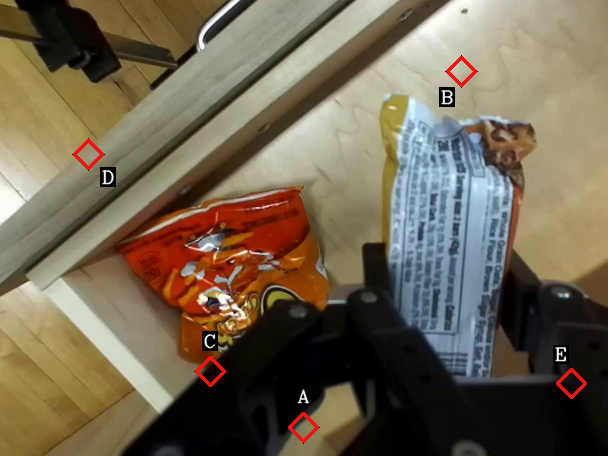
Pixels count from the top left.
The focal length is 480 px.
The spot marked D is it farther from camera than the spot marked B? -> No.
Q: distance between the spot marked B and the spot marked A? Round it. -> 27 centimetres.
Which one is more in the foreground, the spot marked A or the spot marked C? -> The spot marked C.
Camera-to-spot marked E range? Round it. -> 8 centimetres.
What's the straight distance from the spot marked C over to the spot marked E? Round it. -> 7 centimetres.
